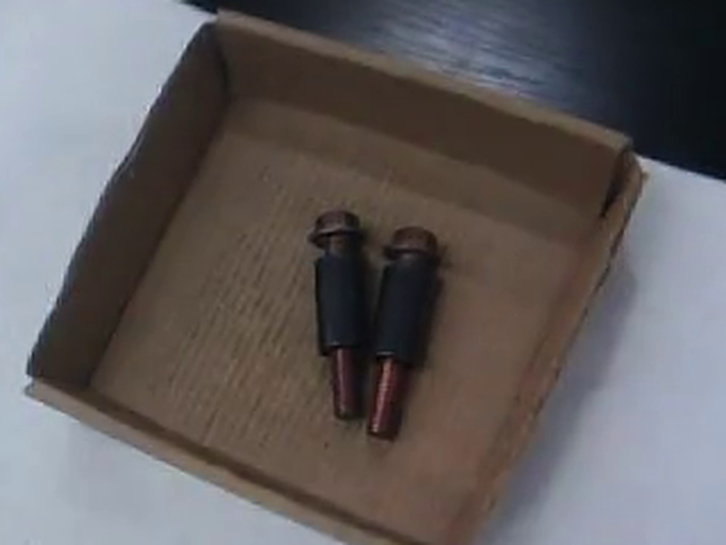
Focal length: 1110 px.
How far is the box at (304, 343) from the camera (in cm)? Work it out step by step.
Physical size ≈ 15.3 cm
Edge pixels: (236, 494), (427, 72)
Apparent size = √((427 − 236)² + (494 − 72)²) = 463 px
Depth = focal length × physical size ÷ apparent size = 1110 × 15.3 ÷ 463 = 36.7 cm
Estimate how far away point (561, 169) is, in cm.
37.6
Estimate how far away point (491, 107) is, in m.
0.364
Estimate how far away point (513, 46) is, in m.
0.411
